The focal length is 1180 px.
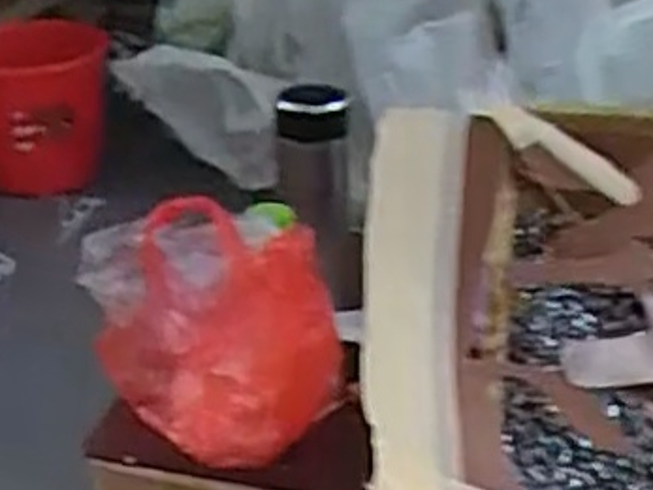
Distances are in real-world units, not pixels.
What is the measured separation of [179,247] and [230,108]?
1467 mm

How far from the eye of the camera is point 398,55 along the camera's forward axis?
8.503 feet

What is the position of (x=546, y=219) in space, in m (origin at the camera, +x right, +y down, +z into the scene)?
(0.148, -0.017, 0.805)

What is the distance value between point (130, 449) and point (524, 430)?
0.379m

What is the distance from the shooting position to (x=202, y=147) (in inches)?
97.61

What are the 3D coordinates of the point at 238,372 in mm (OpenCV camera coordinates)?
(-66, 94, 873)

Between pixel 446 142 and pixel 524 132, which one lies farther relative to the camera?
pixel 524 132

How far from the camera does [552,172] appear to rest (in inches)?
30.52

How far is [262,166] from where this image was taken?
2.325 meters

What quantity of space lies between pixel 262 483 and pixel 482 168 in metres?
0.350

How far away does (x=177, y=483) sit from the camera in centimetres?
90.8

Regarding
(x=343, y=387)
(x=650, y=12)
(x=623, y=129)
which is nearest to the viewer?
(x=623, y=129)

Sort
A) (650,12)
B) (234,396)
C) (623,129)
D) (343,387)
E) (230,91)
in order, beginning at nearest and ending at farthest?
(623,129), (234,396), (343,387), (650,12), (230,91)

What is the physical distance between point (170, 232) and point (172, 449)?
0.547ft

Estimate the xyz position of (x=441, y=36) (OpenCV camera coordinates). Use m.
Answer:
(0.225, -0.409, 2.323)

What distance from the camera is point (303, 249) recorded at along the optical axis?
0.942 meters

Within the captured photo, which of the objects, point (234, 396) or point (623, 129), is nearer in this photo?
point (623, 129)

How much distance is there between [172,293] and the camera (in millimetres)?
880

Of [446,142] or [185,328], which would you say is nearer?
[446,142]

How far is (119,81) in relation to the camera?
2432mm

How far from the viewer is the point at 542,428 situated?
0.616 m

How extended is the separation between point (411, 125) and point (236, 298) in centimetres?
29.5

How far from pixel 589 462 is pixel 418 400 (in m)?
0.238
